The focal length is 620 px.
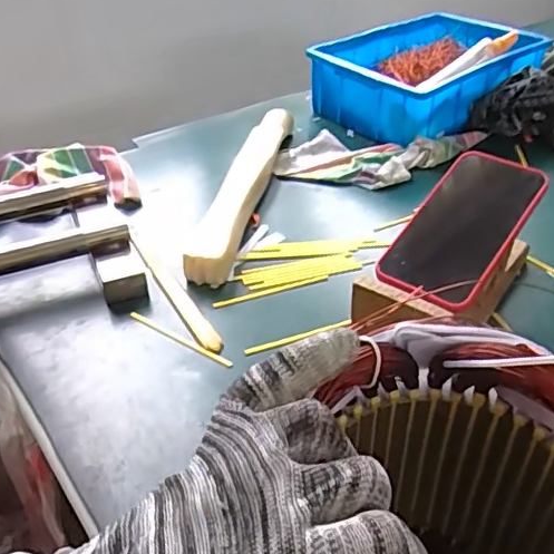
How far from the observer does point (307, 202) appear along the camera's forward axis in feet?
2.245

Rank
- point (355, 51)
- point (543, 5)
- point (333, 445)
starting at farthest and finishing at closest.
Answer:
point (543, 5) > point (355, 51) > point (333, 445)

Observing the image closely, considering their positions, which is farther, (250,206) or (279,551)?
(250,206)

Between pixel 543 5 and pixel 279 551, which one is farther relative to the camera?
pixel 543 5

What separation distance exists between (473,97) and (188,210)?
15.17 inches

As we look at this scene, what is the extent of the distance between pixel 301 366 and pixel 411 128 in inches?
23.56

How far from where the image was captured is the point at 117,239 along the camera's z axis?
1.862ft

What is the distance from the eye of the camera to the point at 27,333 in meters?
0.529

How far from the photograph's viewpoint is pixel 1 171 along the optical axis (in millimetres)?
701

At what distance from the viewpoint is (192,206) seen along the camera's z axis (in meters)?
0.707

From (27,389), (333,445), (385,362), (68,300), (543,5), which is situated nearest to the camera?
(333,445)

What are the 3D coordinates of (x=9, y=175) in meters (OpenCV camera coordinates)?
(-0.296, -0.112, 0.696)

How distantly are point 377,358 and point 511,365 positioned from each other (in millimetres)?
51

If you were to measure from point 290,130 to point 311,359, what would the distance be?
63.0 cm

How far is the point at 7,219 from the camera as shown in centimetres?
60.9

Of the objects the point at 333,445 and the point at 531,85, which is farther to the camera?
the point at 531,85

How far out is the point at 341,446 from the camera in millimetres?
203

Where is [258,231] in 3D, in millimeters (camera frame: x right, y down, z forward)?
(-19, -46, 628)

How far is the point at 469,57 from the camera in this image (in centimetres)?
80.5

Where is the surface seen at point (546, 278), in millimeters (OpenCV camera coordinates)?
(249, 1, 574)

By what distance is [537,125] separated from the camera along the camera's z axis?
31.87 inches

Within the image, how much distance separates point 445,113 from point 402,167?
0.355ft

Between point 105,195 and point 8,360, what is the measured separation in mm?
208
